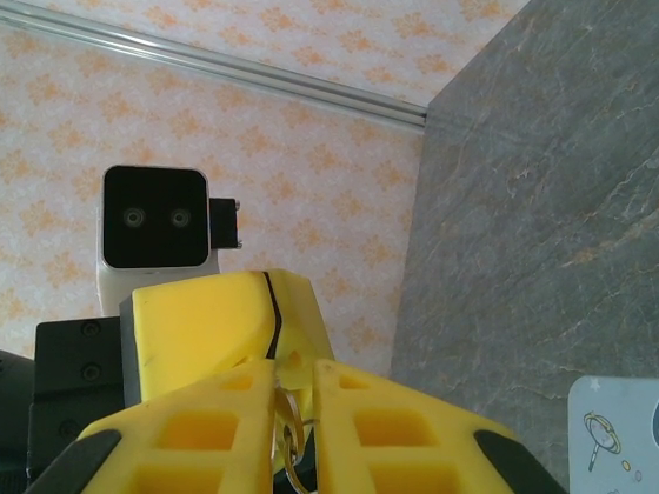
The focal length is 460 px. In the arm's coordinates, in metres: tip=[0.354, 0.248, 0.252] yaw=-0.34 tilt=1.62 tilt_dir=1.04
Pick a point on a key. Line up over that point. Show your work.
Key: pixel (293, 429)
Spot straight below the gripper: (297, 380)
Error right in the image ≈ -0.024 m
Error up in the image ≈ 0.015 m (measured in the arm's xy plane; from this camera angle, the point appears below the landing spot)
Image right, in the arm's axes = (cos(yaw), sin(yaw)) = (cos(-0.34), sin(-0.34)) = (0.943, -0.333)
Image up, in the arm's axes = (-sin(yaw), cos(yaw)) = (0.333, 0.943)
Move = error right × image right + error up × image up = -0.024 × (0.943, -0.333) + 0.015 × (0.333, 0.943) = (-0.018, 0.022) m
Target = tip + move = (0.354, 0.248) + (-0.018, 0.022) = (0.336, 0.270) m
Distance to move = √((-0.018)² + 0.022²) = 0.028 m
Already lined up (within 0.02 m)? 0.028 ≥ 0.02, so no
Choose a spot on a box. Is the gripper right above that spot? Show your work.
Box: pixel (620, 436)
Spot straight below the gripper: (297, 380)
Error right in the image ≈ -0.049 m (measured in the arm's xy plane; from this camera angle, the point appears right of the landing spot)
Error up in the image ≈ 0.085 m (measured in the arm's xy plane; from this camera angle, the point appears below the landing spot)
Image right, in the arm's axes = (cos(yaw), sin(yaw)) = (cos(-0.34), sin(-0.34)) = (0.943, -0.333)
Image up, in the arm's axes = (-sin(yaw), cos(yaw)) = (0.333, 0.943)
Move = error right × image right + error up × image up = -0.049 × (0.943, -0.333) + 0.085 × (0.333, 0.943) = (-0.018, 0.096) m
Target = tip + move = (0.354, 0.248) + (-0.018, 0.096) = (0.336, 0.344) m
Distance to move = √((-0.018)² + 0.096²) = 0.098 m
Lined up (within 0.02 m)? 0.098 ≥ 0.02, so no
